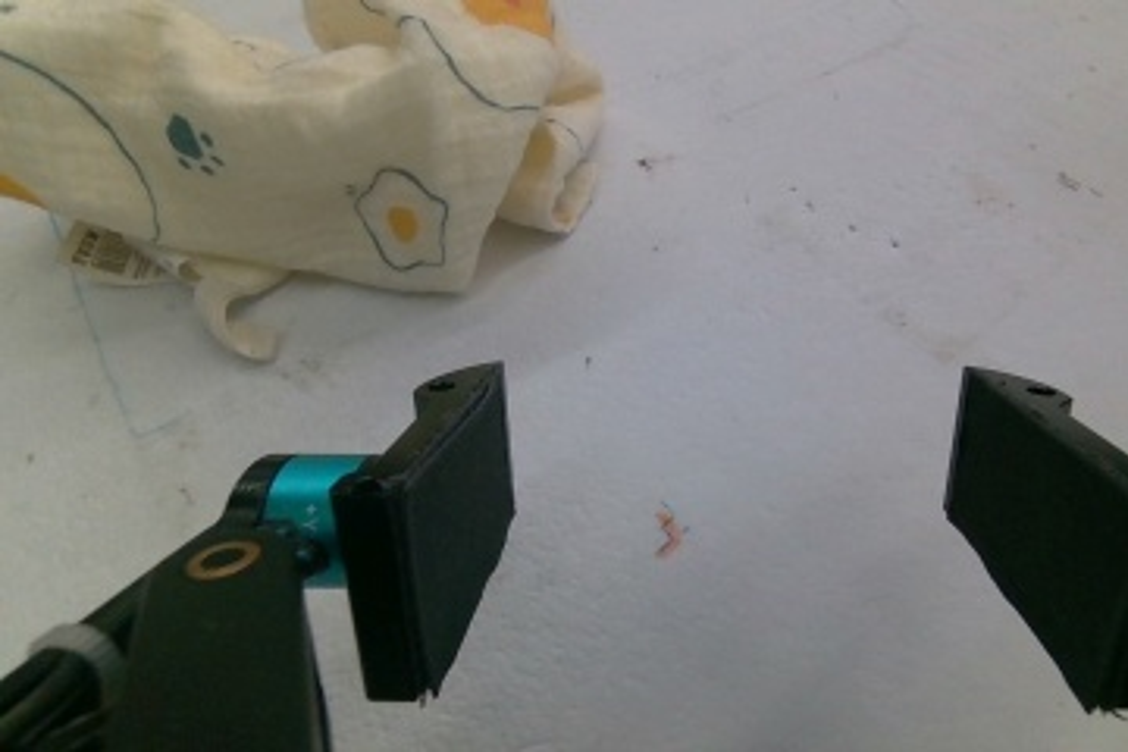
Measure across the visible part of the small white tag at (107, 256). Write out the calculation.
Real span: about 2.9 cm
Opposite edges: (67, 236), (157, 281)
Span in the image = sqrt((157 - 67)^2 + (281 - 236)^2) = 101 px
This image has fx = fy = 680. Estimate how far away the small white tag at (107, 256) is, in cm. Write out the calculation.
Distance = focal length * real span / span in the image = 680 * 2.9 / 101 = 19.5 cm
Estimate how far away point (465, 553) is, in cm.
8.5
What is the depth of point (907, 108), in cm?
26.1
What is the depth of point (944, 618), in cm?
14.5
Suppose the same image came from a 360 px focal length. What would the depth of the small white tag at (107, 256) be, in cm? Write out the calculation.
Distance = focal length * real span / span in the image = 360 * 2.9 / 101 = 10.3 cm
